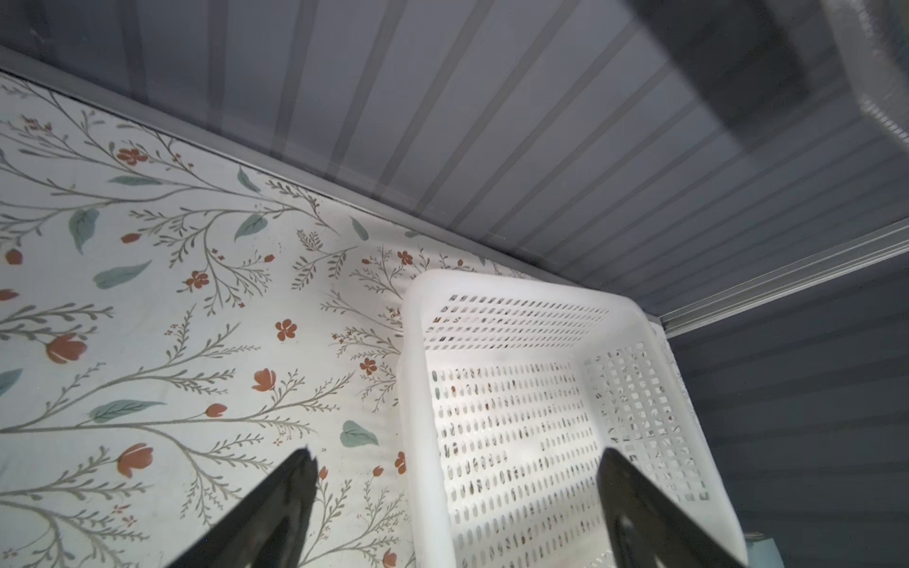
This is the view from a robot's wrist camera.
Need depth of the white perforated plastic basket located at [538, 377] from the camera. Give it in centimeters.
39.5 cm
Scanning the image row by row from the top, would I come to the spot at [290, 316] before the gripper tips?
yes
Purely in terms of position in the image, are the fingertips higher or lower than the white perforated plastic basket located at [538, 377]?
lower
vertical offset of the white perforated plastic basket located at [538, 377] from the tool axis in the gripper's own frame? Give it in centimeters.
18.7 cm down
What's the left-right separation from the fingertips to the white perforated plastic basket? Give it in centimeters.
10.4 cm to the right
